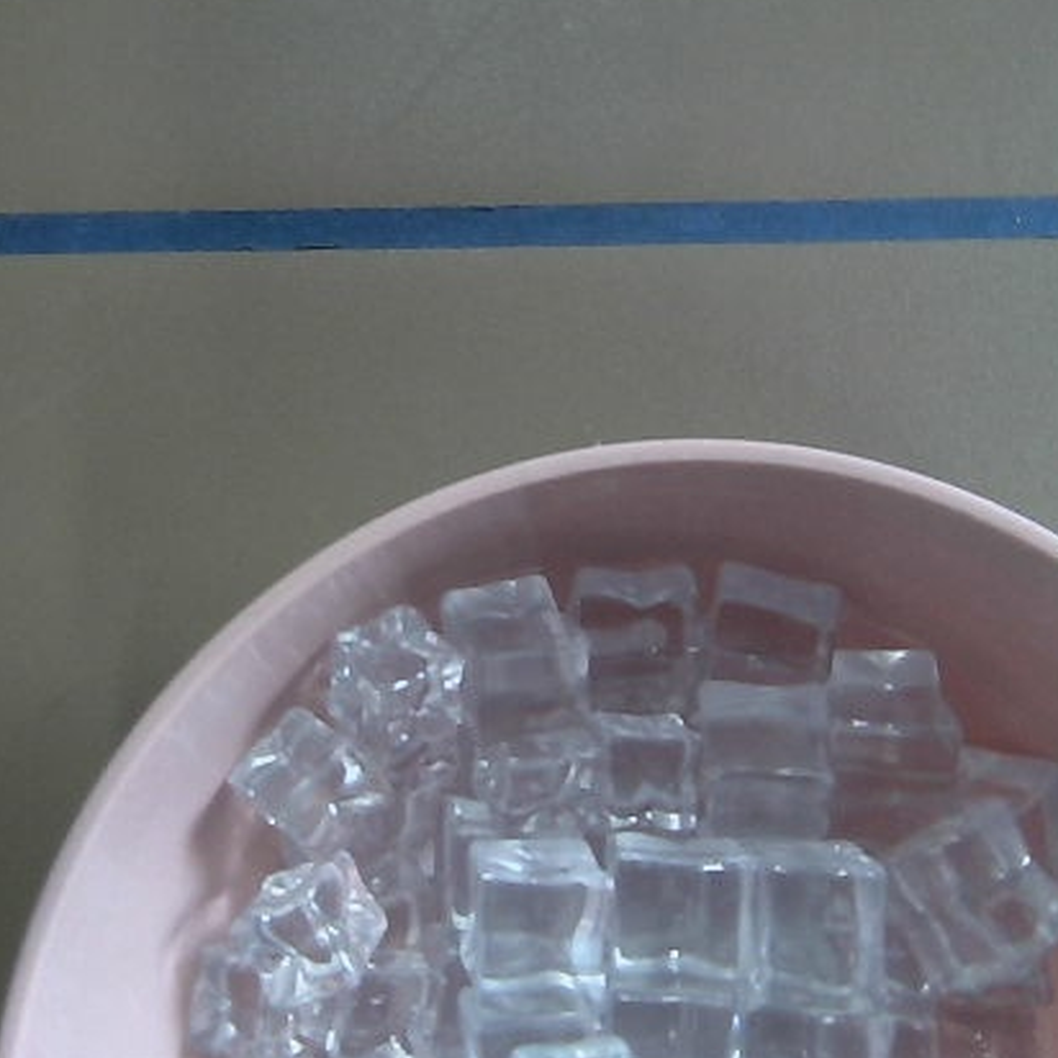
I'd like to know the width of the ice near (301,774).
Answer:
0.019 m
How far from the camera would you say the ice near (301,774) is?
Answer:
0.215 m
how long the ice near (301,774) in real life
Answer:
0.030 m
